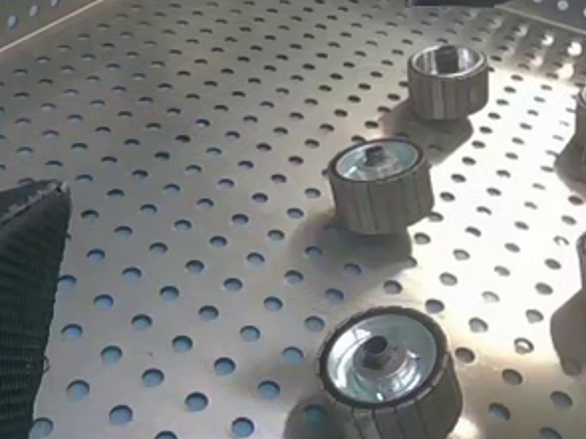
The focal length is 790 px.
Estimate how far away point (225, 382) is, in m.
0.22
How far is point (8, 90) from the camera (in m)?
0.34
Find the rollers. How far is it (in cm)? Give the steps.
Pixel: (384, 185)
Opposite edges: (333, 193), (429, 182)
Apparent span = √((429 − 333)² + (193 − 182)²) = 97 px
Real span ≈ 3.3 cm
Depth = focal length × real span ÷ apparent span = 790 × 3.3 ÷ 97 = 26.9 cm
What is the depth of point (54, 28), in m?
0.39
